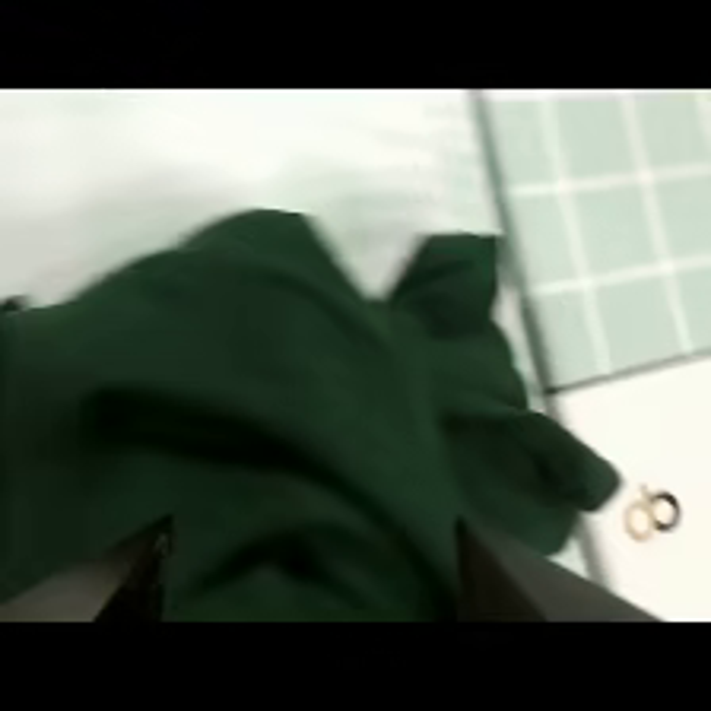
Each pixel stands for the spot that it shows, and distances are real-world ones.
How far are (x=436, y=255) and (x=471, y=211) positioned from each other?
0.037m

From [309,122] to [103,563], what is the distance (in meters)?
0.248

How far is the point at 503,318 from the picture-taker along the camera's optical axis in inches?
13.83

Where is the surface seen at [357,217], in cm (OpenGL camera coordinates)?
(2.2, 8.3, -33.8)

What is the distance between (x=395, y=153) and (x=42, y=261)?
17.1 cm

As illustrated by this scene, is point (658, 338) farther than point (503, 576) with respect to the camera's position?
Yes

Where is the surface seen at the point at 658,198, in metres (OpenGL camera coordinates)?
(0.188, 0.106, -0.393)

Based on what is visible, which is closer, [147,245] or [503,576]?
[503,576]

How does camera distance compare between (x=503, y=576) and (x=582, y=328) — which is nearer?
(x=503, y=576)

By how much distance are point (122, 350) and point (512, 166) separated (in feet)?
0.745

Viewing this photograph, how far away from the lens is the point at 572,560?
338 mm

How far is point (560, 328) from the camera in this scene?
0.360m

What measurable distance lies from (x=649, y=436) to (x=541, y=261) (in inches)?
4.05

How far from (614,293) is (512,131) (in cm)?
9.8

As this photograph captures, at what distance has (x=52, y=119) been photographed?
1.003 feet

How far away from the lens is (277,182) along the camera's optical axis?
0.330 meters

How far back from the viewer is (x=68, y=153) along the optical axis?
0.305 m

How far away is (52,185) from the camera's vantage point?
301 millimetres

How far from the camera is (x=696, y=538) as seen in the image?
1.193 feet

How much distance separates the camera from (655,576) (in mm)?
353

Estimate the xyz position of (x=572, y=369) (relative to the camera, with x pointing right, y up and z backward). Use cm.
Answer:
(13.0, 1.2, -35.9)
